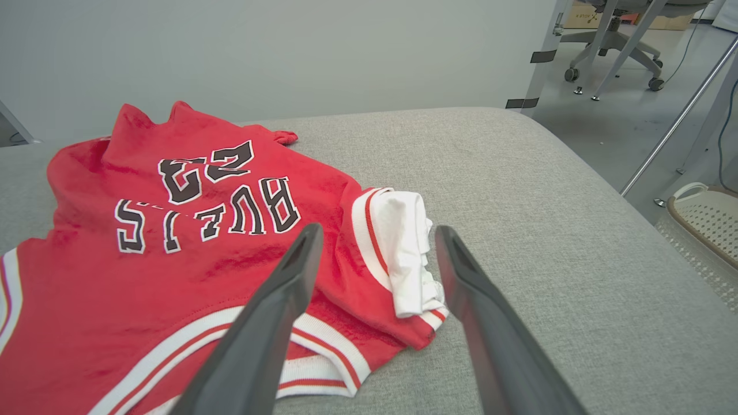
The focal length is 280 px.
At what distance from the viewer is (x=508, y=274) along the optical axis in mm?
209

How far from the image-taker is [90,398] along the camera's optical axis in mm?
151

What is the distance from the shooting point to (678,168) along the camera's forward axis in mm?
902

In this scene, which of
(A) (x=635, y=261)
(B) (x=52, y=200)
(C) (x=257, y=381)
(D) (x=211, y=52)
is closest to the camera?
(C) (x=257, y=381)

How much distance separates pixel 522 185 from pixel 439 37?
365 mm

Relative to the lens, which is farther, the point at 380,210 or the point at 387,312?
the point at 380,210

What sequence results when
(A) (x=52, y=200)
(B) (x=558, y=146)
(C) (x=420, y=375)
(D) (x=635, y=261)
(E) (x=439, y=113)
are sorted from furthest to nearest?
(E) (x=439, y=113) > (B) (x=558, y=146) > (A) (x=52, y=200) > (D) (x=635, y=261) > (C) (x=420, y=375)

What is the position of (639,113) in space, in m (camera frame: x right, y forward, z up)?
(1.186, 1.187, 0.412)

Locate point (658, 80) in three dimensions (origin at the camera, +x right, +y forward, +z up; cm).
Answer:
(140.6, 129.5, 61.9)

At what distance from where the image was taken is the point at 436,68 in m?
0.547

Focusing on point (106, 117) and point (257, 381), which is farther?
point (106, 117)

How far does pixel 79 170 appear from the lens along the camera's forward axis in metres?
0.267

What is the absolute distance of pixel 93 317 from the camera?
0.595ft

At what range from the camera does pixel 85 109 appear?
0.601m

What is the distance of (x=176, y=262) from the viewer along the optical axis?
20.8cm

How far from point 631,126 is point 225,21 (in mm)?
1479

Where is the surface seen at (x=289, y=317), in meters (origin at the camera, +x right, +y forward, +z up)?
(-0.021, 0.076, -0.030)

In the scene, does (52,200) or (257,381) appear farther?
(52,200)

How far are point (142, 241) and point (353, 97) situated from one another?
47.4 cm

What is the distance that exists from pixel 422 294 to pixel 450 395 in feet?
0.187

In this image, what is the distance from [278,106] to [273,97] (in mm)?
21

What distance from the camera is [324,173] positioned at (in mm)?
259

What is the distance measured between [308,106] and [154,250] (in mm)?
461
